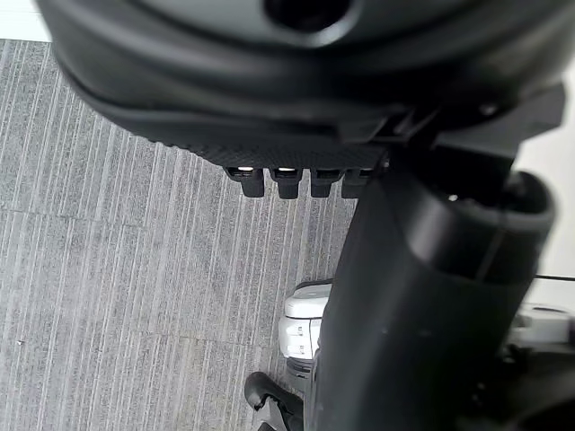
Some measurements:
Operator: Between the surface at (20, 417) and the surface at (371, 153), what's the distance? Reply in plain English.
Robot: Going straight from the surface at (20, 417) to the surface at (371, 153) covers 93.4 centimetres.
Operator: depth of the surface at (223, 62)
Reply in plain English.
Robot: From the lens, the surface at (223, 62) is about 4.3 centimetres away.
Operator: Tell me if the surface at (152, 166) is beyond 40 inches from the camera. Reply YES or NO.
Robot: NO.
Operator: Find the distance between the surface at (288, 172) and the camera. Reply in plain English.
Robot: The camera sees the surface at (288, 172) at a depth of 11.5 centimetres.
